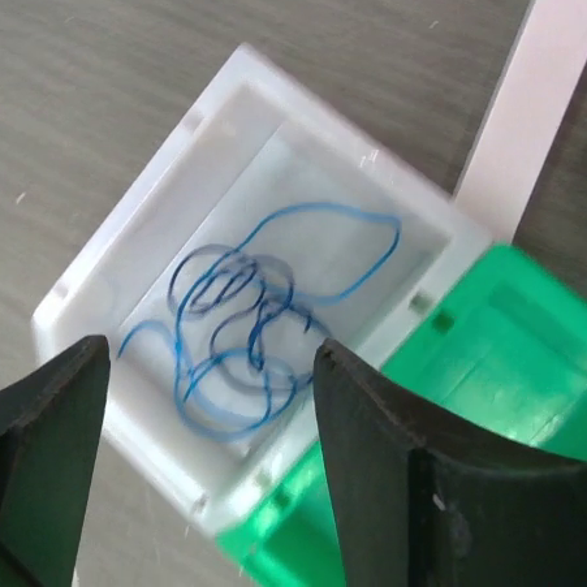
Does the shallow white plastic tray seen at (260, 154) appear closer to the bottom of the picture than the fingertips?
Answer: No
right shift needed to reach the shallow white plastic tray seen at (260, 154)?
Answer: Yes
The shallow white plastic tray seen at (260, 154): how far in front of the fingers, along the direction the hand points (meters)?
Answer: 0.155
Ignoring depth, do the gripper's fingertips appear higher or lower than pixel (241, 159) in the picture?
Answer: Lower
